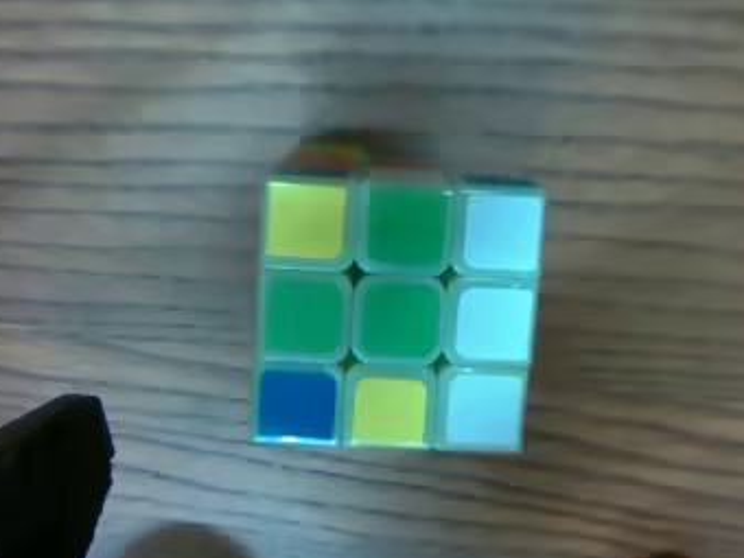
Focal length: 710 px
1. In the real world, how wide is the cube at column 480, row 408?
0.018 m
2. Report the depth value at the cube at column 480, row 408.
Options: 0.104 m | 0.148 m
0.148 m
